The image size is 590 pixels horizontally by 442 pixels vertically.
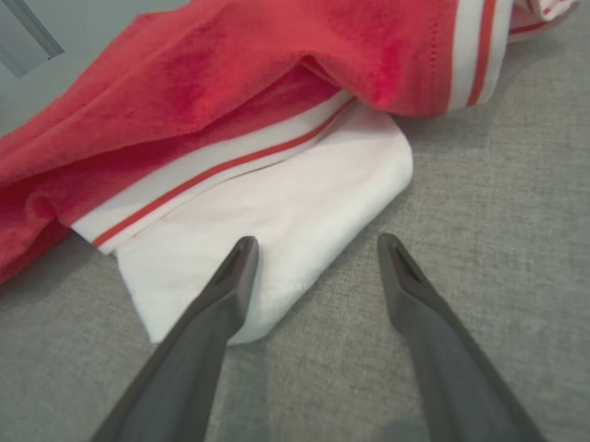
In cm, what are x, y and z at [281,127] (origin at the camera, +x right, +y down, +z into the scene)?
(-0.6, -4.0, 13.0)

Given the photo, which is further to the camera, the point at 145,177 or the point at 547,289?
the point at 145,177

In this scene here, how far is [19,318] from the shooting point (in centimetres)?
13.9

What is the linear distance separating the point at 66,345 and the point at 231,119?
0.114 meters

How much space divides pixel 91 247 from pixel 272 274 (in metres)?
0.104

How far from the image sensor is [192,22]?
0.115 meters

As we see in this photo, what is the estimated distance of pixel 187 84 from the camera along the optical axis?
0.116 meters

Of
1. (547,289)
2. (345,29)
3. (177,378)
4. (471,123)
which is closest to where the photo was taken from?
(177,378)

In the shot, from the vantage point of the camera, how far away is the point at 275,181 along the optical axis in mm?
129

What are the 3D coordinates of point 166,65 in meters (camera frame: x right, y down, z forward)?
(-0.047, -0.058, 0.112)

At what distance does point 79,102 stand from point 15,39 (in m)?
1.003

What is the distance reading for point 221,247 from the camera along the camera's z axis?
114mm

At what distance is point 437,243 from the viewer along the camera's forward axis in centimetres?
10.2

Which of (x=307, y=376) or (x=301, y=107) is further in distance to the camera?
(x=301, y=107)

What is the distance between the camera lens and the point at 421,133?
13.2 centimetres

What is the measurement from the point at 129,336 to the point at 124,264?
0.091 ft

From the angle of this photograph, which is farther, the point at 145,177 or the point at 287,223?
the point at 145,177

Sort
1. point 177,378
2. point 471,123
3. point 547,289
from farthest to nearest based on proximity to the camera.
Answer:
point 471,123
point 547,289
point 177,378

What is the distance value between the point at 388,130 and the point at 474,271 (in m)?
0.063

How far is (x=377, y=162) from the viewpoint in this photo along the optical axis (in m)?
0.114

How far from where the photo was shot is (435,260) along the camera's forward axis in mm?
98

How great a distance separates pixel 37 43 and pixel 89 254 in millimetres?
1037

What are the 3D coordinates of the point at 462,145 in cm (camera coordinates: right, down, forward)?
(7.0, -3.1, 12.3)
